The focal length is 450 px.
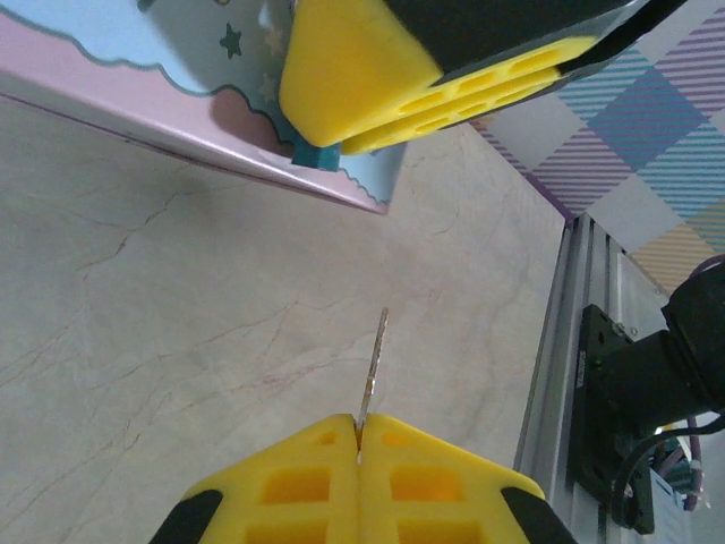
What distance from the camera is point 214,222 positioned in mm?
241

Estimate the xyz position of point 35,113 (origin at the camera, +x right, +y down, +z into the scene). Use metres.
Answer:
(-0.157, -0.078, 0.216)

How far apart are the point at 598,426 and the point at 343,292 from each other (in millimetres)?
215

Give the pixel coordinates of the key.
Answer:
(373,370)

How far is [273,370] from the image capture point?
21.3 cm

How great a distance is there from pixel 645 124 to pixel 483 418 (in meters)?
0.46

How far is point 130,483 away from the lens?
0.513 ft

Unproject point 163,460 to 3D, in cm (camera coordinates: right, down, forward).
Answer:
(-7.2, 7.0, 16.6)

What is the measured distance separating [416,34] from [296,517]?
3.01 inches

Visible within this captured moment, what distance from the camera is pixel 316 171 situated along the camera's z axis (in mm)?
130

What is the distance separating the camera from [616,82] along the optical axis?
20.47 inches

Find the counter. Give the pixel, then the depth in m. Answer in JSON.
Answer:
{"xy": [170, 339], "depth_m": 0.193}

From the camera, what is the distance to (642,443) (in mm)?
319

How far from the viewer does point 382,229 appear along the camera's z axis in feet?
1.06

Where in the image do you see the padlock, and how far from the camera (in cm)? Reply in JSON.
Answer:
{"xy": [315, 156], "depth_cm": 10.6}

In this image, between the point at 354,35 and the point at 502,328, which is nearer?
the point at 354,35

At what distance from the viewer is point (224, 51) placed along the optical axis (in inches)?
3.86

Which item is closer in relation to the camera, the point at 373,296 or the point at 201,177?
the point at 201,177

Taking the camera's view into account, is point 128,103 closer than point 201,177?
Yes

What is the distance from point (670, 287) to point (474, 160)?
35.4 centimetres
